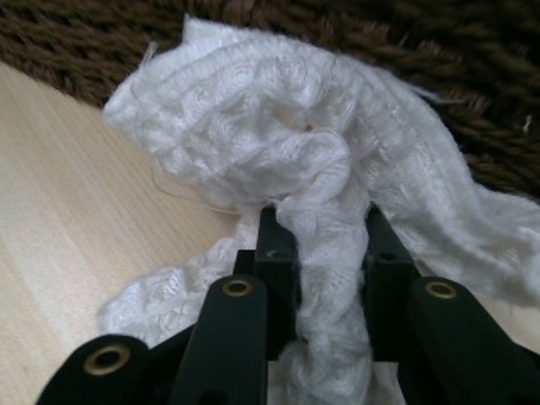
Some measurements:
The point at 463,215 — depth?
8.5 cm
The point at 208,213 — depth?
14.1 cm
The point at 481,255 — depth?
8.7 cm
The point at 427,341 — depth?
5.8 cm
The point at 215,267 — depth?
10.4 cm
The point at 272,272 — depth?
7.5 cm
How much distance separates the camera from the point at 453,223?
8.6 cm
distance from the point at 215,267 to the point at 463,215?
6.6 cm
